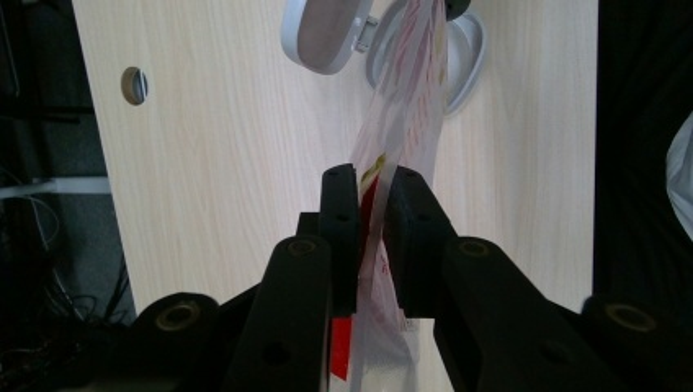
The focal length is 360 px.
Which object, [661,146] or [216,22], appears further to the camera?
[216,22]

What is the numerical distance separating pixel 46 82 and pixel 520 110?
1758 mm

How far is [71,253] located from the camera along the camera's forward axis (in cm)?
154.7

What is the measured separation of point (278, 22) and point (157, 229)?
32.5 centimetres

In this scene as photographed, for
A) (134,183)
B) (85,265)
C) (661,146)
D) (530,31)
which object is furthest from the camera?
(85,265)

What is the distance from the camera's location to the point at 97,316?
1.546 meters

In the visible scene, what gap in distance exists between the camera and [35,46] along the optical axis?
1372 mm

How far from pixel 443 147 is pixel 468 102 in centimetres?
4.7

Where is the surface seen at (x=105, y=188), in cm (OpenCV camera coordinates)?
(-93.4, -3.0, 136.6)

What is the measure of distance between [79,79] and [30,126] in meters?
0.369

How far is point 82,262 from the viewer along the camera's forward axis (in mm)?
1534

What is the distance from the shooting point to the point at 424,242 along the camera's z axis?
82mm

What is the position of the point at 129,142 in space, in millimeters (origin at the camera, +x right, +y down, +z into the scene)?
(-297, -73, 484)

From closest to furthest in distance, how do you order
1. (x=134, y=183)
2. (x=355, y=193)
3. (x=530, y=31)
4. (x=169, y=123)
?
1. (x=355, y=193)
2. (x=530, y=31)
3. (x=169, y=123)
4. (x=134, y=183)

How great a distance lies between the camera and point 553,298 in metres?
0.335

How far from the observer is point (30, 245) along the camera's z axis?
162.7 cm

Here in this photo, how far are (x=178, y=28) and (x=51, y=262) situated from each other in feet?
5.468

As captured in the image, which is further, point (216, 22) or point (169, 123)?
point (169, 123)

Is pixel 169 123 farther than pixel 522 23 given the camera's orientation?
Yes

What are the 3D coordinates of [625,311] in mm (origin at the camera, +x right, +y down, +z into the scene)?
(48, 20, 61)

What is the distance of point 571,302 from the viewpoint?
1.083 feet

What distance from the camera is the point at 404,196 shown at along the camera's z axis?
9.4cm

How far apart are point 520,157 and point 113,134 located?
1.688 feet
